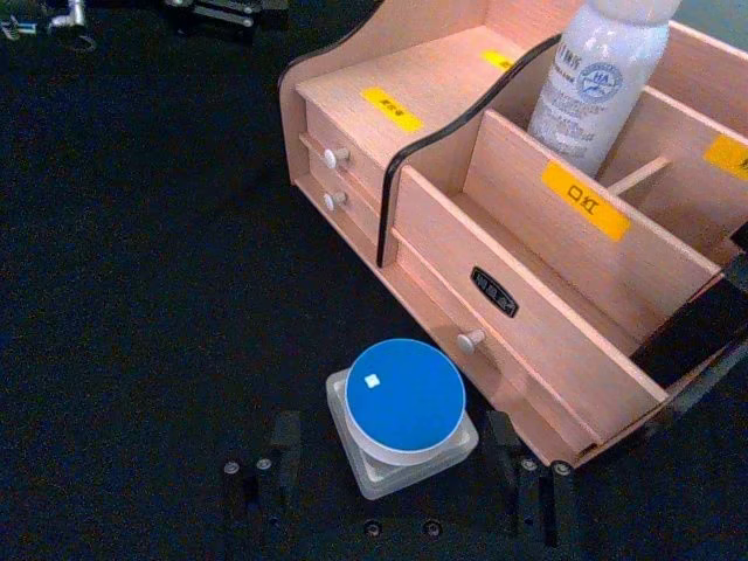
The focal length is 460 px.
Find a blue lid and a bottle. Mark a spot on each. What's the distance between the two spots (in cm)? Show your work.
Blue lid: pixel (403, 388), depth ≈ 20.5 cm
Bottle: pixel (611, 49), depth ≈ 19.6 cm
Difference in the image plane ≈ 17.2 cm
Depth difference = 20.5 - 19.6 = 0.9 cm
Total distance = √(difference in the image plane² + depth difference²) = √(17.2² + 0.9²) = 17.2 cm
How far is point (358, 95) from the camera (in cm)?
29.3
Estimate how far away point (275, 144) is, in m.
0.385
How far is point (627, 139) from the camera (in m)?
0.254
